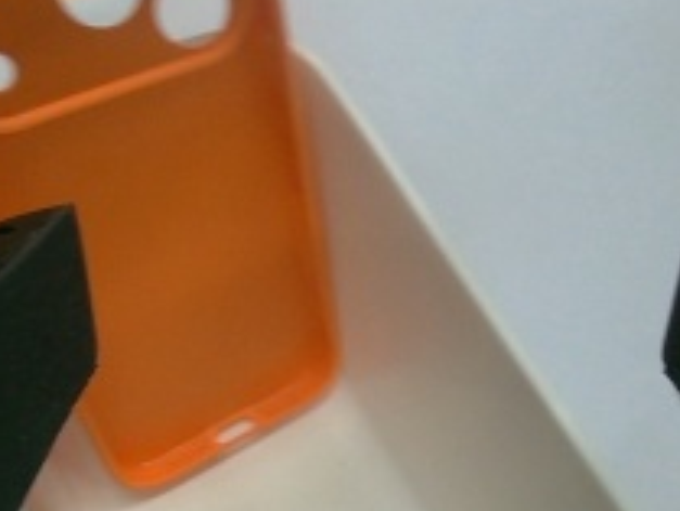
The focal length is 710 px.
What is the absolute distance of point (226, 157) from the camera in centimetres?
16.8

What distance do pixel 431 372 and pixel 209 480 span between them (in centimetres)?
7.9

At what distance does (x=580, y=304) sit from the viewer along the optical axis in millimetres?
259

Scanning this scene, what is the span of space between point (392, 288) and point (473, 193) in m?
0.116

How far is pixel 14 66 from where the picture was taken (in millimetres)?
142

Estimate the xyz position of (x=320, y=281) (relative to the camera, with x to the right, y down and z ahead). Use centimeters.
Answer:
(-0.5, 0.7, 19.7)

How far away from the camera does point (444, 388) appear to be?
16.8cm

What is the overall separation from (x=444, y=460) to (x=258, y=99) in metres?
0.103

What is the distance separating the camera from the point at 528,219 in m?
0.274

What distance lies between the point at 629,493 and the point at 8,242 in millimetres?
210

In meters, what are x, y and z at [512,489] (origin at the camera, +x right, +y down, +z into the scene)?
(0.040, 0.054, 0.159)

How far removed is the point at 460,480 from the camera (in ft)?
0.595

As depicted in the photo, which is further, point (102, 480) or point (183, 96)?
point (102, 480)

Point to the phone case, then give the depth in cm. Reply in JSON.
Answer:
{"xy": [135, 222], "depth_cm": 16.4}

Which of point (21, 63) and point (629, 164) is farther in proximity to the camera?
point (629, 164)

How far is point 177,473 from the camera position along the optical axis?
200 mm

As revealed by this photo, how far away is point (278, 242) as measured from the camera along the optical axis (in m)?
0.187

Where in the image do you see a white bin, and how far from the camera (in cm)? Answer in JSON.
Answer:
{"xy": [492, 454], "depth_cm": 16.0}
